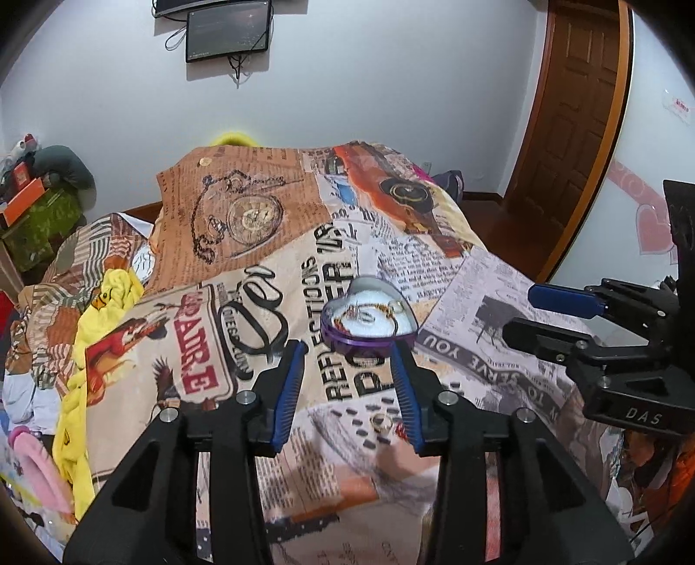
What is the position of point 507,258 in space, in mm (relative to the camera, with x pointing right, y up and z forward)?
(1030, 136, 1504)

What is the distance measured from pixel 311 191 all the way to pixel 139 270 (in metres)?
0.456

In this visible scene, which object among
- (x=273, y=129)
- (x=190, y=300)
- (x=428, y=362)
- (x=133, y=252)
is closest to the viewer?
(x=428, y=362)

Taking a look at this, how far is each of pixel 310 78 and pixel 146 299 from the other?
1255 millimetres

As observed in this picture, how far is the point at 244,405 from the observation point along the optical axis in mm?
73

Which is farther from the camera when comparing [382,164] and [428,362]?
[382,164]

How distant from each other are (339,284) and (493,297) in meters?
0.217

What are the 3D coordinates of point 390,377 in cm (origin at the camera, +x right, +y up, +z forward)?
(4.2, -9.6, 24.9)

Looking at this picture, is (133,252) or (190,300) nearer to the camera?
(190,300)

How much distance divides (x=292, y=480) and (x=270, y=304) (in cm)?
21.5

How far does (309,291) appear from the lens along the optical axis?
32.2cm

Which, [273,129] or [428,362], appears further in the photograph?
[273,129]

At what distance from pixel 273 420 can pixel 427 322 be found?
0.268m

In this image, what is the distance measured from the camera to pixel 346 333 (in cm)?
25.3

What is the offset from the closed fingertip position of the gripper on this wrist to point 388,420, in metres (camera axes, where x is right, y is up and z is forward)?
(0.036, -0.088, 0.077)

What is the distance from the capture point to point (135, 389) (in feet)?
0.668

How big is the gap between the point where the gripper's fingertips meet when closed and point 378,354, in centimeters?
14.2

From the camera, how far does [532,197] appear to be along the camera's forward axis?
1.653m

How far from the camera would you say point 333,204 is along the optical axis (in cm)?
53.0

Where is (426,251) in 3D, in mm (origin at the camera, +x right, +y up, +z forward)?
(123, 44, 404)

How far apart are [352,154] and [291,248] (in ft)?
1.675

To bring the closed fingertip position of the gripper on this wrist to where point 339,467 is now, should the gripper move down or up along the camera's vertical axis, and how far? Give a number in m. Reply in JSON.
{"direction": "down", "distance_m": 0.110}

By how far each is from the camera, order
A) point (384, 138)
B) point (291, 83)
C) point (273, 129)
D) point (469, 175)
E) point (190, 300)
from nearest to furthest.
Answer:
point (190, 300), point (291, 83), point (273, 129), point (384, 138), point (469, 175)

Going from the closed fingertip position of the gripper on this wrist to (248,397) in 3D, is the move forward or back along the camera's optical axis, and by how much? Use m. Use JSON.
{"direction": "back", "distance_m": 0.054}

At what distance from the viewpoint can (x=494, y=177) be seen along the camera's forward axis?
1905mm

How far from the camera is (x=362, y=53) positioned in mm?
1016

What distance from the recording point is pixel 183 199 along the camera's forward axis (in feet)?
1.658
